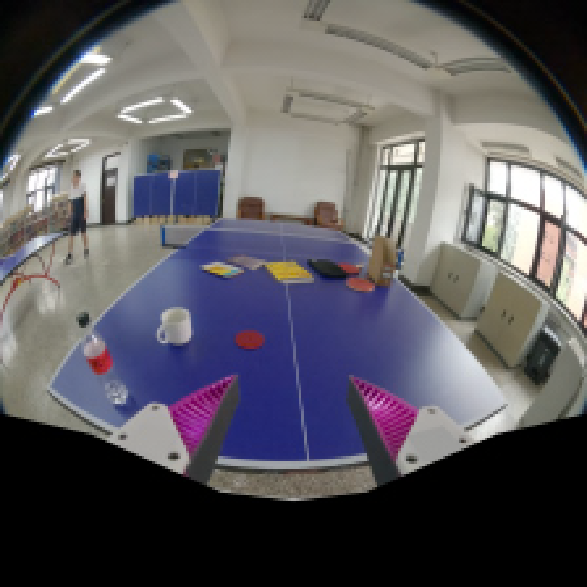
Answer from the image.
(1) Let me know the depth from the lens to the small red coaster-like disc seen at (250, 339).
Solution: 0.70 m.
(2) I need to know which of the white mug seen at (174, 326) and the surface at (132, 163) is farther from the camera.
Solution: The surface at (132, 163).
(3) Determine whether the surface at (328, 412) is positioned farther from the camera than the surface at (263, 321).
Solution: No.
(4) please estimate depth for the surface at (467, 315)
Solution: 2.62 m.
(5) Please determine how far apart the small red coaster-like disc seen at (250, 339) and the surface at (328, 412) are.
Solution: 0.34 m.
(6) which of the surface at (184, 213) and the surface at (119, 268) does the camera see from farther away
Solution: The surface at (184, 213).
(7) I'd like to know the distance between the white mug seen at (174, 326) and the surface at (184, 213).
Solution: 6.64 m.
